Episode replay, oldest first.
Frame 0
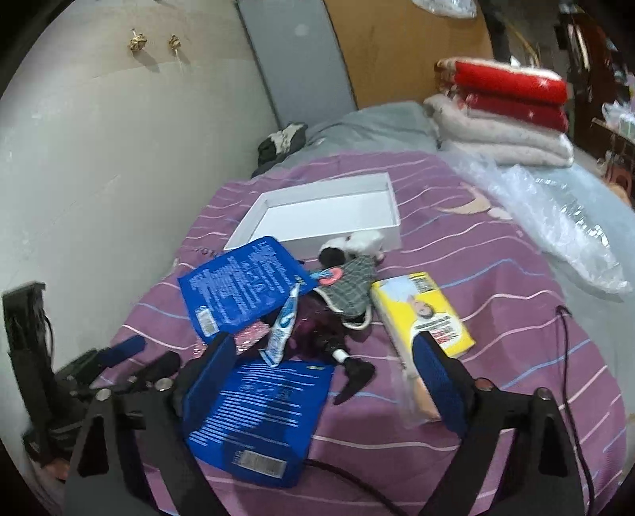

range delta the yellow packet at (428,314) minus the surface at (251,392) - 3.6 centimeters.
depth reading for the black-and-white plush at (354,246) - 26.7 centimeters.
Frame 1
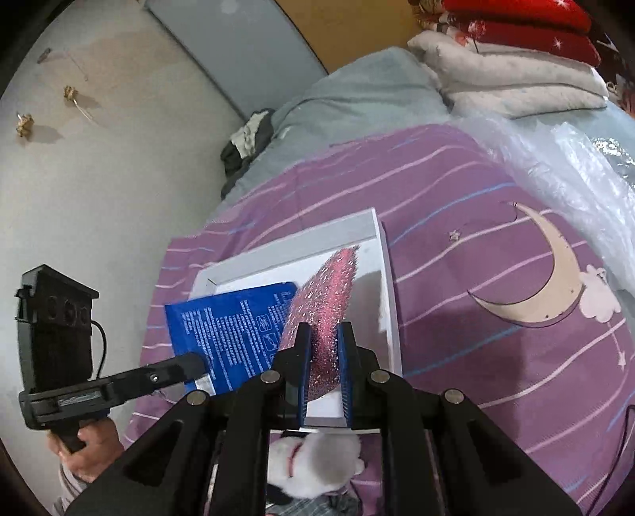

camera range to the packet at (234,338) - 17.1 centimeters.
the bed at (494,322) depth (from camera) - 13.6 centimeters.
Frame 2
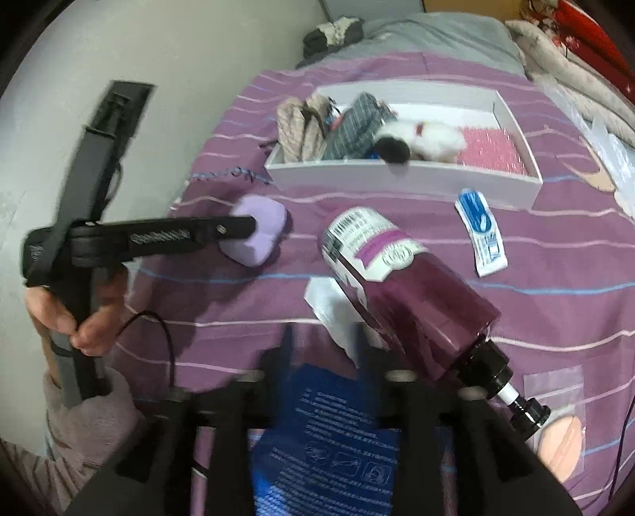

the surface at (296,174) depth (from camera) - 22.8 centimeters.
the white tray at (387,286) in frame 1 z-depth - 18.0 centimeters.
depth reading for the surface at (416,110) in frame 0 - 79.4 centimeters.
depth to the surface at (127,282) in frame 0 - 42.8 centimeters.
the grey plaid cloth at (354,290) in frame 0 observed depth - 21.2 centimeters.
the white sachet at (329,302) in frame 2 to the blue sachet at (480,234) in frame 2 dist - 13.1 centimeters.
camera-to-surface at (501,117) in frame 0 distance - 52.4 centimeters.
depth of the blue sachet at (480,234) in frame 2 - 16.2 centimeters.
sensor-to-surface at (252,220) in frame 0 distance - 44.8 centimeters.
